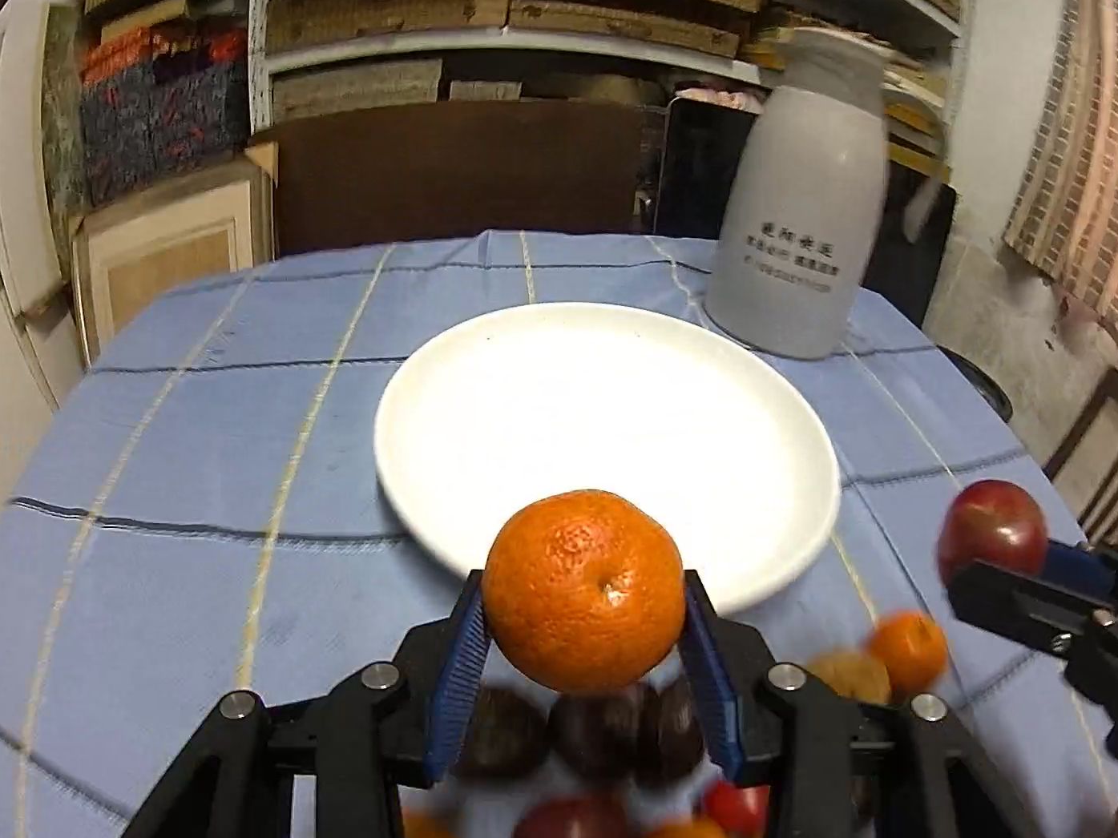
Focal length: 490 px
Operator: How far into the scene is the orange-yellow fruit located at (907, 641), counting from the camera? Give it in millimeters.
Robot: Maybe 177mm.
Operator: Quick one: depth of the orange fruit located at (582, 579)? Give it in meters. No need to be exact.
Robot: Maybe 0.09m.
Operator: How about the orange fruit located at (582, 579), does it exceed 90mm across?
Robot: no
